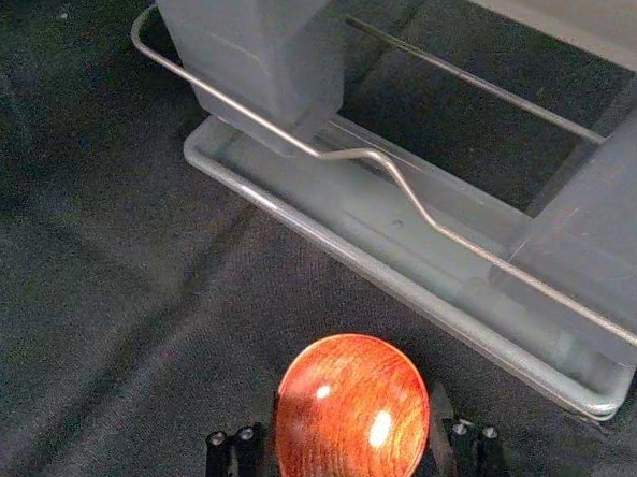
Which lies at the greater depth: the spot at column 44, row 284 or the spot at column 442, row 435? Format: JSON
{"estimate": "spot at column 44, row 284"}
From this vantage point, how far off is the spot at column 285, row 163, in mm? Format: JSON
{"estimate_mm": 229}
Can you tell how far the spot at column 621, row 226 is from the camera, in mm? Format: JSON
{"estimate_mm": 105}
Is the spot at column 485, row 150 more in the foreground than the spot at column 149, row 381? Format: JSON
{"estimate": false}
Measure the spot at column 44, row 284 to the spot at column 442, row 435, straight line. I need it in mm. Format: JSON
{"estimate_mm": 204}
